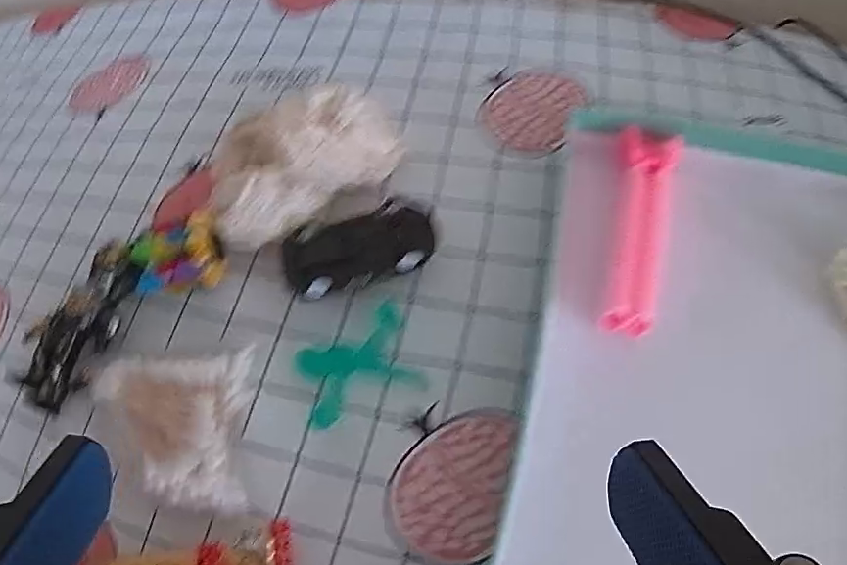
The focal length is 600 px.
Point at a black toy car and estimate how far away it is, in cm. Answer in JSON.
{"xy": [384, 243], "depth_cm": 28.4}
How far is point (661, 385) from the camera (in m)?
0.239
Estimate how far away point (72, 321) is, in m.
0.292
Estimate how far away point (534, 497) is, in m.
0.227
